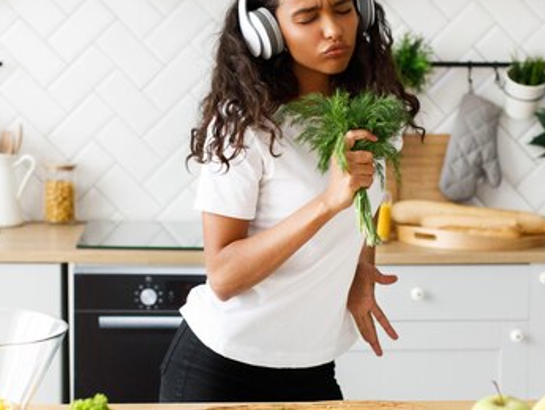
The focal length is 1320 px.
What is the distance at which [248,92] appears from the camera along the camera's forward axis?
2401 millimetres

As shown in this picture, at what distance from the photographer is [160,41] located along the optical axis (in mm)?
4265

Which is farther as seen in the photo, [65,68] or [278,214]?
[65,68]

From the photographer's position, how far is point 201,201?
2413 mm

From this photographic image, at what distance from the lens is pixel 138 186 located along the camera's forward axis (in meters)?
4.31

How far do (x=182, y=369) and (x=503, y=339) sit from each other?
1520mm

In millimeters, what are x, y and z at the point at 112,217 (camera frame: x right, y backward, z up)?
(-520, -4317, -41)

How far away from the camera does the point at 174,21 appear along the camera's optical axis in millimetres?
4257

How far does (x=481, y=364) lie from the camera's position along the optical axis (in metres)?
3.85

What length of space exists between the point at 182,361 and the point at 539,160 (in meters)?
2.18

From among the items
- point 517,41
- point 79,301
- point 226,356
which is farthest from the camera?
point 517,41

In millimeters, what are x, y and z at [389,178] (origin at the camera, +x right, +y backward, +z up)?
(373, -4233, 86)

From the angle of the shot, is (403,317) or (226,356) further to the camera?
(403,317)

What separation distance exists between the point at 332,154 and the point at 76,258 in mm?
1727

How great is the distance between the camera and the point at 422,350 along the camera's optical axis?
12.6 feet

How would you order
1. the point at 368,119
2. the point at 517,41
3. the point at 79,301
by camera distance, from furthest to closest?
the point at 517,41 > the point at 79,301 > the point at 368,119

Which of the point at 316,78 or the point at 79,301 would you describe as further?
the point at 79,301

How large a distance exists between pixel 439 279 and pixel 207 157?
1546 millimetres

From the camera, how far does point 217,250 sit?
7.87 ft

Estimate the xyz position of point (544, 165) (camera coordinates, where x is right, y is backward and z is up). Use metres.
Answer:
(0.91, -4.44, 0.13)

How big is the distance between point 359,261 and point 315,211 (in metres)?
0.48

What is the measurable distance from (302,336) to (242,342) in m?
0.11

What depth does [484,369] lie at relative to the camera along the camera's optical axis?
385cm
